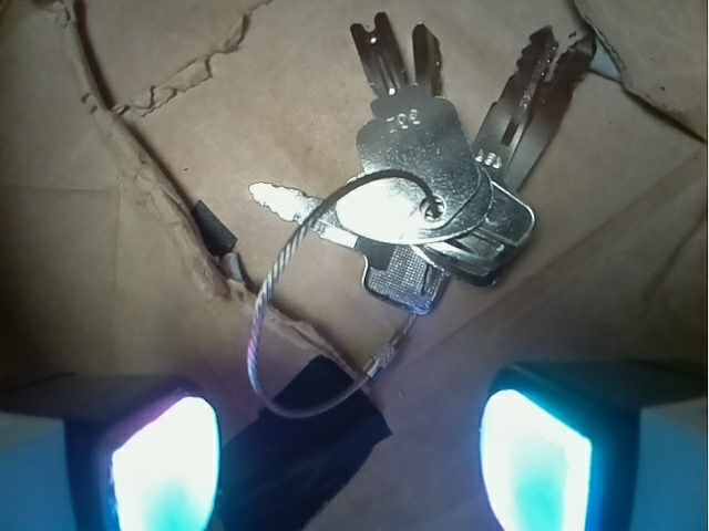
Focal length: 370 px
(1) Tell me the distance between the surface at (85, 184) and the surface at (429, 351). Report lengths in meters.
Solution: 0.097 meters
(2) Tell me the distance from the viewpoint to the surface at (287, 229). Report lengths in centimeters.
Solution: 8.9 centimeters
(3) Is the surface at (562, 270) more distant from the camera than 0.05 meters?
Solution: Yes
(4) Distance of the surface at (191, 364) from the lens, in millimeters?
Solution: 91 millimeters
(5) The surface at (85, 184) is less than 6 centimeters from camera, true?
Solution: No
